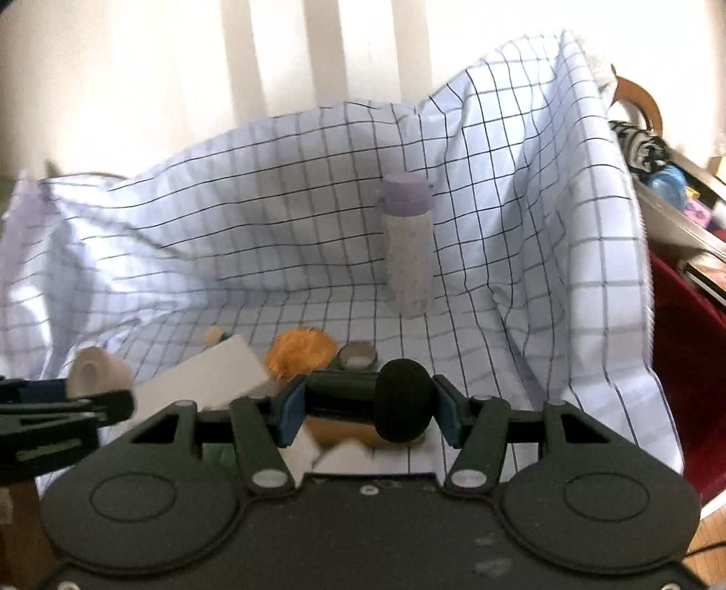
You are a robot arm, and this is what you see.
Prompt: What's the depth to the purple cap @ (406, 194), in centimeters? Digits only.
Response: 35.5

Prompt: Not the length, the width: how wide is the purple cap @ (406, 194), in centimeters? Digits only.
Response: 5.7

